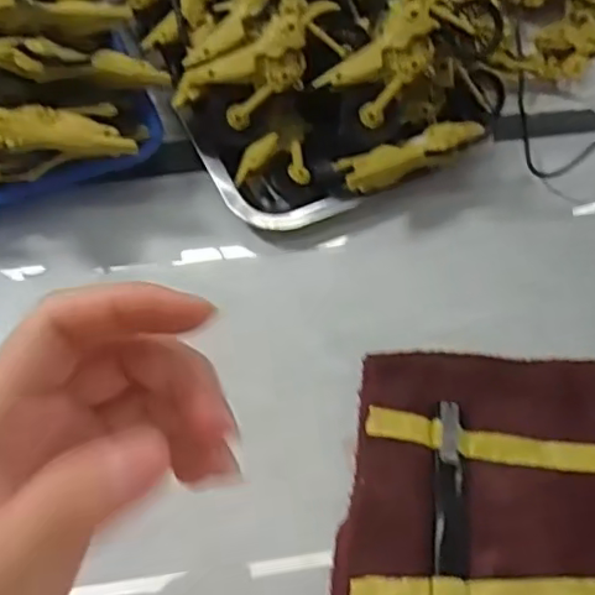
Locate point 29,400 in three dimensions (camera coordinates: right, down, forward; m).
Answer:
(-0.070, 0.027, 0.180)

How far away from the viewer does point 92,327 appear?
0.179 m

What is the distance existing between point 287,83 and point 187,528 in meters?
0.287

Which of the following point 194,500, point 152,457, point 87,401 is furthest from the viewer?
point 194,500

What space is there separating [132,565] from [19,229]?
250mm

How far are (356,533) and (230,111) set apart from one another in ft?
0.904

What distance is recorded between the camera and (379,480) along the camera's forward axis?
0.382 meters

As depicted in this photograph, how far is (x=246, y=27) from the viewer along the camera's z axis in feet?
1.533

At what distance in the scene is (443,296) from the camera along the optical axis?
1.517 ft

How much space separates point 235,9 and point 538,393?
316mm

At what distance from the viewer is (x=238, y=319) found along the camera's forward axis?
445 mm

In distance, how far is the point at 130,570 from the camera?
0.337 metres

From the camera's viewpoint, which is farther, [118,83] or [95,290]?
[118,83]

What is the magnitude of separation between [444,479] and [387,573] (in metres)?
0.060

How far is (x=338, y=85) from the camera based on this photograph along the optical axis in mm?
460

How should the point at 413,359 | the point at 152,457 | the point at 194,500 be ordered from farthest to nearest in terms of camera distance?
the point at 413,359
the point at 194,500
the point at 152,457

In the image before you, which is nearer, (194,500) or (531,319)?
(194,500)

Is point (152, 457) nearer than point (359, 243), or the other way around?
point (152, 457)

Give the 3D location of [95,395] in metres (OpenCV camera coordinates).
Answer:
(-0.060, 0.029, 0.207)

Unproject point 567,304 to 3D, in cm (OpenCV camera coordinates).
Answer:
(17.5, 0.5, 45.4)

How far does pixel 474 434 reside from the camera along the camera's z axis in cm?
39.9

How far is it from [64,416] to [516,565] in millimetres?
275

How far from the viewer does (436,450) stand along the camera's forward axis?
38.9 cm
